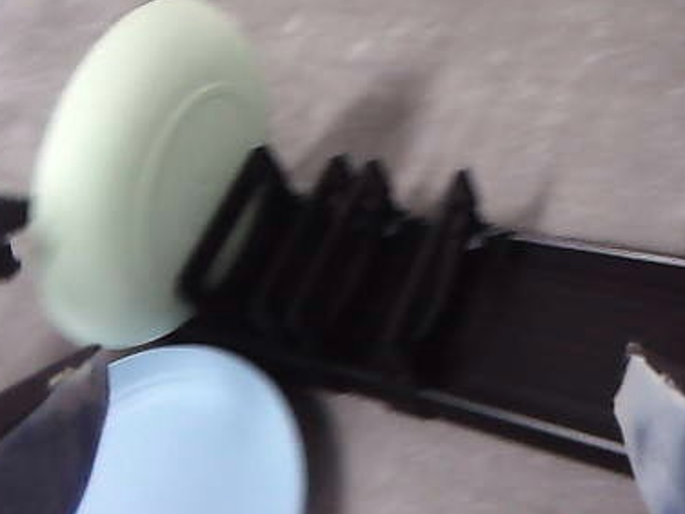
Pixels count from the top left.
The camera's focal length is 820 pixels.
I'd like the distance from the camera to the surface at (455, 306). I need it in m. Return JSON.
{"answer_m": 0.456}
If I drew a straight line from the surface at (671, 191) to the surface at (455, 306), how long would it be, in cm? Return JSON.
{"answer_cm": 13.9}
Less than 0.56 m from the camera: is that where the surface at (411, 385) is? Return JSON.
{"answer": true}
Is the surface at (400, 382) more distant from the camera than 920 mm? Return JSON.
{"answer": false}
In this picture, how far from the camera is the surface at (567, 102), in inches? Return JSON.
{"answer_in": 20.6}
